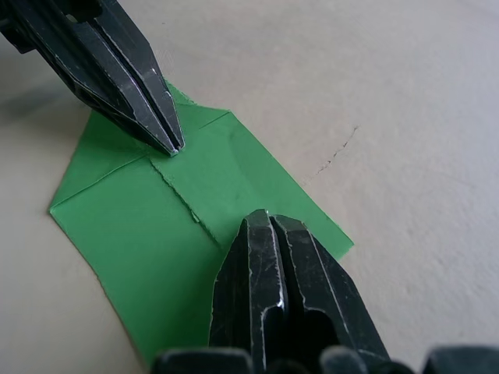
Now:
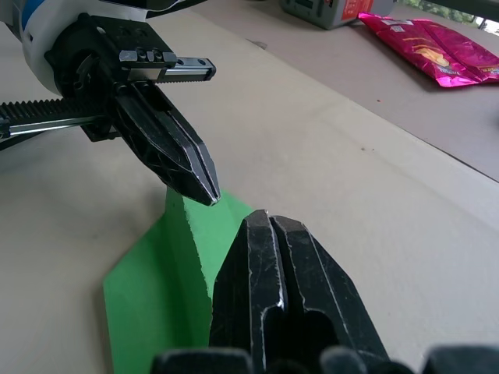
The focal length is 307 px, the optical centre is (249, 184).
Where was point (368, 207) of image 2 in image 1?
[465, 49]
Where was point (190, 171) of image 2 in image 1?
moved
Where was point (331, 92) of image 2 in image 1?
out of view
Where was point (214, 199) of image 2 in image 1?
moved
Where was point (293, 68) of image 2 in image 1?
out of view
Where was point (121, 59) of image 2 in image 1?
out of view
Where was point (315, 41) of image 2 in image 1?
out of view
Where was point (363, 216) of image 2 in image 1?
[460, 61]
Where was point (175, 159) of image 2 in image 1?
moved
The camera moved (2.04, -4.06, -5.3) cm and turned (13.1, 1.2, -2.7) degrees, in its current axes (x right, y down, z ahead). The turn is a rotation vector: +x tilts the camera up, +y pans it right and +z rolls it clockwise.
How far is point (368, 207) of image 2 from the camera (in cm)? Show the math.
Same point in image 1: (465, 49)
Lens distortion: small
Without the rotation = (465, 49) rotated by (-13.1, -1.2, 2.7) degrees = (446, 137)
Disparity in x = 446 - 368 = 78 px
Pixels from centre = 446 - 249 = 197 px
Depth = (focal length * move right - pixels from centre * move ahead) / disparity = (307 * 2.04 - 197 * (-5.3)) / 78 = (626.28 - (-1044.1)) / 78 = 1670.38 / 78 = 21.4 cm
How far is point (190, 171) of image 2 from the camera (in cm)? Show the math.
Same point in image 1: it moved, so can't triangulate
Depth by eye: about 14.2 cm
